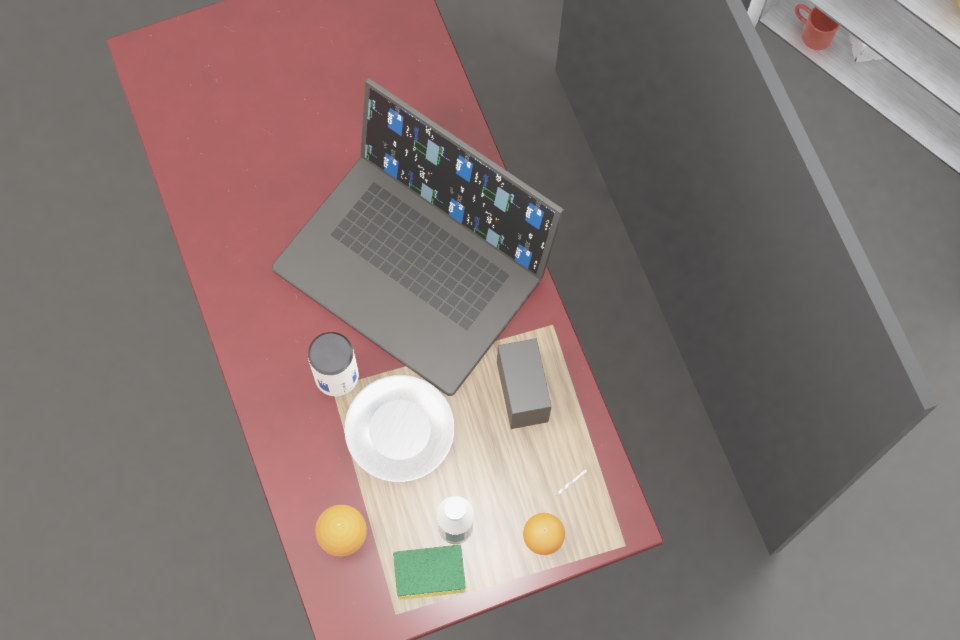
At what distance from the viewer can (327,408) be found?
240.5 cm

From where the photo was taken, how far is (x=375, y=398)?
2.400 m

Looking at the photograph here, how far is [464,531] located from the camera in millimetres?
2265

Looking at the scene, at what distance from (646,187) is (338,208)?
726mm

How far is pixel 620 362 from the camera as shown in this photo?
10.406ft

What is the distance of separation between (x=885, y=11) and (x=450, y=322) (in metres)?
1.309

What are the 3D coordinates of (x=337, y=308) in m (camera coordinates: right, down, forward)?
(-0.218, -0.018, 2.442)

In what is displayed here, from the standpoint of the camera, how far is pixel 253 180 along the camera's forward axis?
2.520 metres

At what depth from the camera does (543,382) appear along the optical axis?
2326 mm

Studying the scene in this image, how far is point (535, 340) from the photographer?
234.5 cm

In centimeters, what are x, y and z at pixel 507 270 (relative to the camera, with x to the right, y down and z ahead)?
(4.2, -7.6, 246.4)

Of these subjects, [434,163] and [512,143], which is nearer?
[434,163]

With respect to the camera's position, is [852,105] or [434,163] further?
[852,105]

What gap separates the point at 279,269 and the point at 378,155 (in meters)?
0.234

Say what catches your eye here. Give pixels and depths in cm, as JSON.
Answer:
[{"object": "sponge", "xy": [429, 572], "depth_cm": 228.9}, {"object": "plate", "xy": [399, 428], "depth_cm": 239.2}]

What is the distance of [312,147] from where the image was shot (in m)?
2.538

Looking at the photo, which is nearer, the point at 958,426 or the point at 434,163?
the point at 434,163

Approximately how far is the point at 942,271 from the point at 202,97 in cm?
156.2
